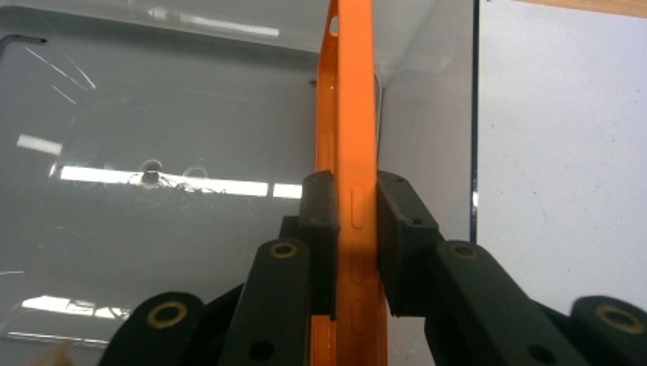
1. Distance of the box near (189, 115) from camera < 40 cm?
Yes
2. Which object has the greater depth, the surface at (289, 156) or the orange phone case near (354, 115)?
The surface at (289, 156)
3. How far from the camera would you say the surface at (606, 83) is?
20.5 cm
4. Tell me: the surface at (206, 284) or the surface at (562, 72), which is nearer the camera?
The surface at (206, 284)
